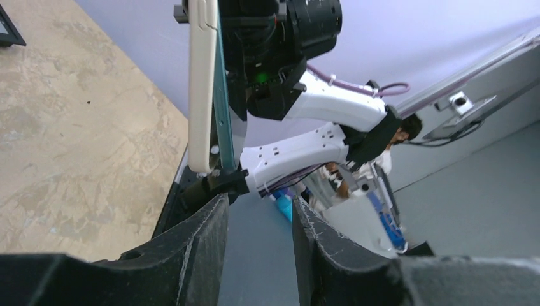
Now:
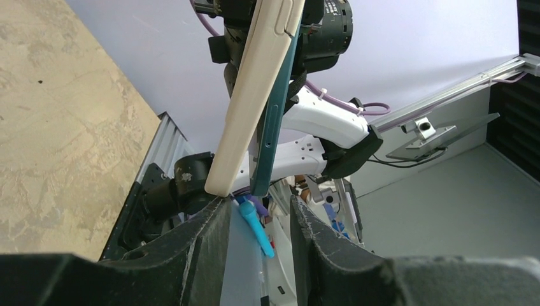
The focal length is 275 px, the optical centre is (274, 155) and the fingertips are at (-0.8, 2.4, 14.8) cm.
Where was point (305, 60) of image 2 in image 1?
[302, 47]
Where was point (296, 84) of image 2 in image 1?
[296, 72]
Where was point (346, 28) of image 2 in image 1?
[334, 9]
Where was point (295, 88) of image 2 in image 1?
[296, 76]
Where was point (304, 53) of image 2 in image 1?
[298, 42]
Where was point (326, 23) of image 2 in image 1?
[313, 9]
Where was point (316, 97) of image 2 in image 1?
[325, 83]
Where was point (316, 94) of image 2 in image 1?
[325, 80]
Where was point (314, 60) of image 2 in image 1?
[311, 46]
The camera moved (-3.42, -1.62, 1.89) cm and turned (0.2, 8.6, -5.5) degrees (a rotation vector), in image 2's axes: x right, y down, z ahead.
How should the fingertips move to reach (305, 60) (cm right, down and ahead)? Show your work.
Same point in image 1: (302, 47)
Lens distortion: small
Corrected for the turn = (302, 47) rotated by (-0.2, -8.6, 5.5) degrees = (271, 50)
Disparity in x = 271 - 305 = -34 px
Pixels from centre = 271 - 274 = -3 px
Depth = (focal length · move right - pixels from centre · move ahead) / disparity = (275 · (-3.42) - (-3) · 1.89) / (-34) = (-940.5 - (-5.67)) / (-34) = -934.83 / (-34) = 27.5 cm
Right of the camera = (x - centre x) · depth / focal length = (305 - 274) · 27.5 / 275 = 3.1 cm
Down from the camera = (y - centre y) · depth / focal length = (60 - 155) · 27.5 / 275 = -9.5 cm
From the fingertips = (right, down, depth) - fingertips = (3.1, -9.5, 27.5) - (-0.8, 2.4, 14.8) = (3.9, -11.9, 12.7) cm
Between the fingers? no
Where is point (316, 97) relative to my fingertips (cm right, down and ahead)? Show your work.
Same point in image 1: (325, 83)
Lens distortion: small
Corrected for the turn = (325, 83) rotated by (-0.2, -8.6, 5.5) degrees = (290, 88)
Disparity in x = 290 - 316 = -26 px
Pixels from centre = 290 - 274 = 16 px
Depth = (focal length · move right - pixels from centre · move ahead) / disparity = (275 · (-3.42) - 16 · 1.89) / (-26) = (-940.5 - 30.24) / (-26) = -970.74 / (-26) = 37.3 cm
Right of the camera = (x - centre x) · depth / focal length = (316 - 274) · 37.3 / 275 = 5.7 cm
Down from the camera = (y - centre y) · depth / focal length = (97 - 155) · 37.3 / 275 = -7.9 cm
From the fingertips = (right, down, depth) - fingertips = (5.7, -7.9, 37.3) - (-0.8, 2.4, 14.8) = (6.5, -10.3, 22.5) cm
Between the fingers? no
